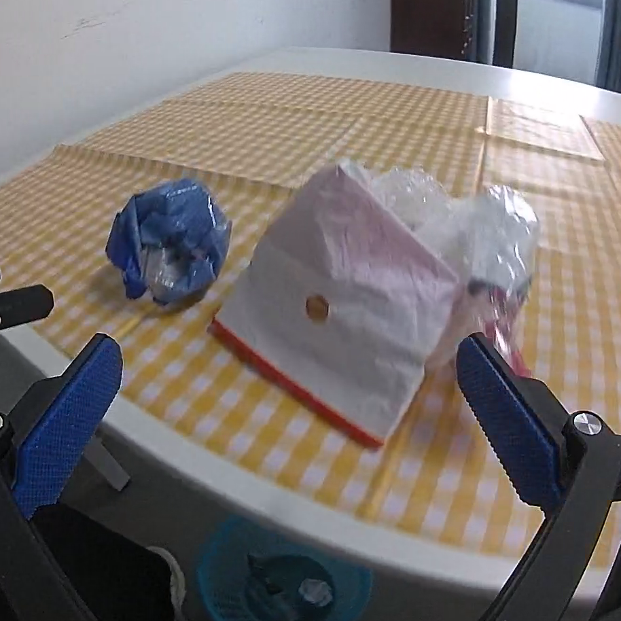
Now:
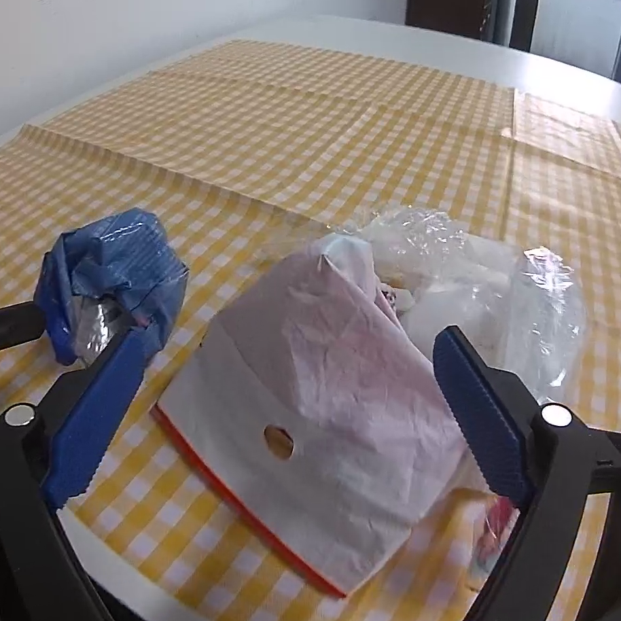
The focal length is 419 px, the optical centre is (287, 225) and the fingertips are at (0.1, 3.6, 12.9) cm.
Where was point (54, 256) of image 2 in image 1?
[127, 212]
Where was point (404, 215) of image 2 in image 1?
[393, 176]
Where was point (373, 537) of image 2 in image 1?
[396, 377]
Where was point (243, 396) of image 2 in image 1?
[285, 286]
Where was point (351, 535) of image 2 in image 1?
[379, 382]
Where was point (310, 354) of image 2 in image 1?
[335, 233]
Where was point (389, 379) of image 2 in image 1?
[390, 248]
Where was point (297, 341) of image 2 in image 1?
[326, 224]
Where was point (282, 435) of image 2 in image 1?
[319, 302]
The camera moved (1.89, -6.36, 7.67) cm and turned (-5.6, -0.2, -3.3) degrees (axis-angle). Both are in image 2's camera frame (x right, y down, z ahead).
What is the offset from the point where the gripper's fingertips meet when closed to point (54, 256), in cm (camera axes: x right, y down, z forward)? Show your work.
Same point in image 1: (127, 212)
Lens distortion: significant, but it mostly cancels in the depth
Without the rotation = (127, 212) rotated by (5.6, 0.2, 3.3) degrees = (129, 162)
Disparity in y = 162 - 256 = -94 px
Pixels from centre = 162 - 225 = -63 px
Depth = (focal length × move down - pixels from centre × move ahead) / disparity = (419 × (-6.36) - (-63) × 7.67) / (-94) = (-2664.84 - (-483.21)) / (-94) = -2181.63 / (-94) = 23.2 cm
Right of the camera ≈ -14.6 cm
Down from the camera ≈ 2.0 cm
From the fingertips = (right, down, depth) - fingertips = (-14.6, 2.0, 23.2) - (0.1, 3.6, 12.9) = (-14.7, -1.6, 10.3) cm
Between the fingers? no
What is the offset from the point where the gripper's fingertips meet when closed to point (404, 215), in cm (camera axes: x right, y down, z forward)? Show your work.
Same point in image 1: (393, 176)
Lens distortion: small
Without the rotation = (393, 176) rotated by (5.6, 0.2, 3.3) degrees = (400, 140)
Disparity in y = 140 - 215 = -75 px
Pixels from centre = 140 - 225 = -85 px
Depth = (focal length × move down - pixels from centre × move ahead) / disparity = (419 × (-6.36) - (-85) × 7.67) / (-75) = (-2664.84 - (-651.95)) / (-75) = -2012.89 / (-75) = 26.8 cm
Right of the camera ≈ 7.7 cm
Down from the camera ≈ -0.7 cm
From the fingertips = (right, down, depth) - fingertips = (7.7, -0.7, 26.8) - (0.1, 3.6, 12.9) = (7.6, -4.3, 13.9) cm
Between the fingers? no
